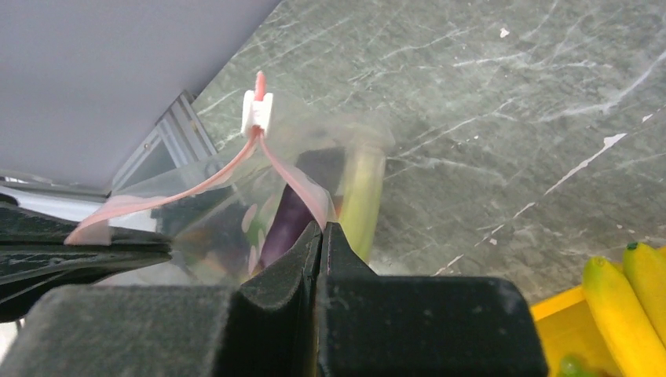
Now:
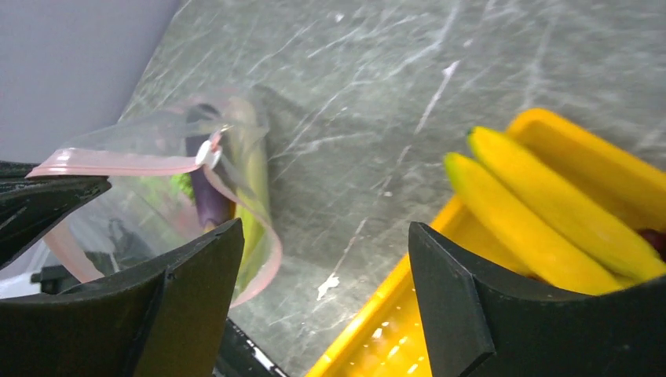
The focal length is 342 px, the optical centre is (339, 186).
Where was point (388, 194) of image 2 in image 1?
[493, 241]
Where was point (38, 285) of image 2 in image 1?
[153, 219]
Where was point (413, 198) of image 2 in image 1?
[518, 256]
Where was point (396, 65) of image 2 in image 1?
[551, 112]
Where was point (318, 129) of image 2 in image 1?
[441, 148]
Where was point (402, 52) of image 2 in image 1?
[564, 99]
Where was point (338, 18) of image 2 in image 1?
[503, 33]
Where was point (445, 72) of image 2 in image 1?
[605, 141]
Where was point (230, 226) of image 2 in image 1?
on the gripper
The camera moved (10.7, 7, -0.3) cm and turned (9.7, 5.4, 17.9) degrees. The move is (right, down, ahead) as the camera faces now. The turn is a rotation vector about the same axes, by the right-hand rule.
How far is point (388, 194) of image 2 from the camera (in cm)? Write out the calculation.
In image 1: (493, 241)
Lens distortion: small
With the camera's turn undone = (493, 241) rotated by (-9.7, -5.4, -17.9) degrees = (478, 253)
Parallax in x = 478 − 388 = 90 px
Pixels from centre = 478 − 339 = 139 px
Depth = (focal length × move right − pixels from centre × move ahead) / parallax = (342 × 10.7 − 139 × (-0.3)) / 90 = (3659.4 − (-41.7)) / 90 = 3701.1 / 90 = 41.1 cm
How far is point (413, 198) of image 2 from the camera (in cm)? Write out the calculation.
In image 1: (518, 256)
Lens distortion: small
With the camera's turn undone = (518, 256) rotated by (-9.7, -5.4, -17.9) degrees = (506, 259)
Parallax in x = 506 − 413 = 93 px
Pixels from centre = 506 − 339 = 167 px
Depth = (focal length × move right − pixels from centre × move ahead) / parallax = (342 × 10.7 − 167 × (-0.3)) / 93 = (3659.4 − (-50.1)) / 93 = 3709.5 / 93 = 39.9 cm
